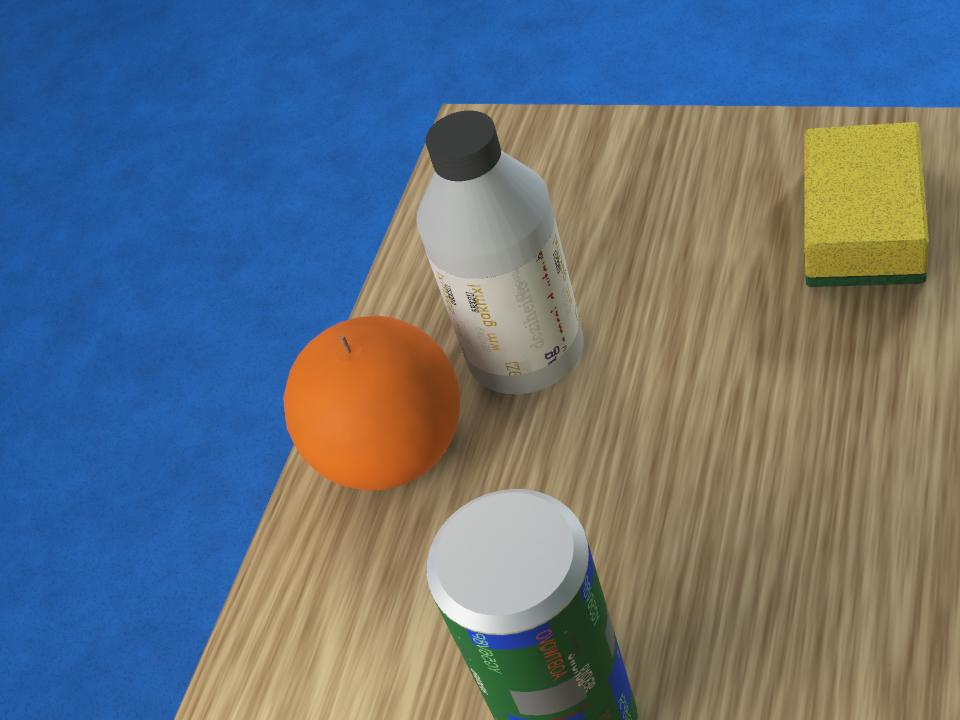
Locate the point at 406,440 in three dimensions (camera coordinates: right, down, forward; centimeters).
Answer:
(-3.2, 3.5, 54.7)

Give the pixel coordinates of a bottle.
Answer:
(497, 259)

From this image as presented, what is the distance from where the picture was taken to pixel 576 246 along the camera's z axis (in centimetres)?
66.8

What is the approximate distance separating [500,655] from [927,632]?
0.194 meters

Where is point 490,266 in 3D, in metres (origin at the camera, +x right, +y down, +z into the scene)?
(0.005, -0.041, 0.544)

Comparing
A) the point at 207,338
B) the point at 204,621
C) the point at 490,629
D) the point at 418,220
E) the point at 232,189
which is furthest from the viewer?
the point at 232,189

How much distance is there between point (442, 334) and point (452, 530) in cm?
25.0

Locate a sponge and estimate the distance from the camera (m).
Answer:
(864,206), 0.601 m

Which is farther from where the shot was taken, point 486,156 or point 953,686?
point 486,156

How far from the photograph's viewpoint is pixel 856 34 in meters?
1.719

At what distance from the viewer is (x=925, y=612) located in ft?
1.628

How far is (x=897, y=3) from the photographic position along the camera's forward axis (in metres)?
1.741

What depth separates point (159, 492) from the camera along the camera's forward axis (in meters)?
1.473

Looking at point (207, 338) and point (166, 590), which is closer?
point (166, 590)

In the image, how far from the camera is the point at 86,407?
1589mm

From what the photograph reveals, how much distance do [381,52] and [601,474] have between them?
1481 mm

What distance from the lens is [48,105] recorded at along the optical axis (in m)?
2.052

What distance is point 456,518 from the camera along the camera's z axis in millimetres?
411

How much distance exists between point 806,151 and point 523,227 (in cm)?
18.2
